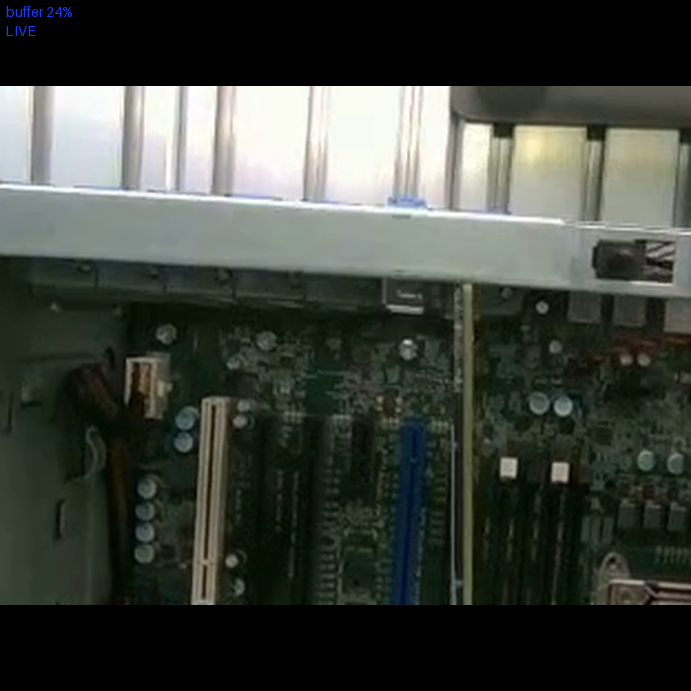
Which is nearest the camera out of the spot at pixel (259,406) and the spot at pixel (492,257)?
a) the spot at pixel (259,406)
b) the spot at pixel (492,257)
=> b
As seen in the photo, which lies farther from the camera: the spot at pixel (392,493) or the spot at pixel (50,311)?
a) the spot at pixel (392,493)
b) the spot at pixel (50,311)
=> a
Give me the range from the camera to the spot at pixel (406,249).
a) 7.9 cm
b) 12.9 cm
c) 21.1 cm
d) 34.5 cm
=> c
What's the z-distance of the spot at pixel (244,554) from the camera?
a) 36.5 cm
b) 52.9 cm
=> a
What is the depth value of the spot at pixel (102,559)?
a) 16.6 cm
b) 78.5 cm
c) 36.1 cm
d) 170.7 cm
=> c
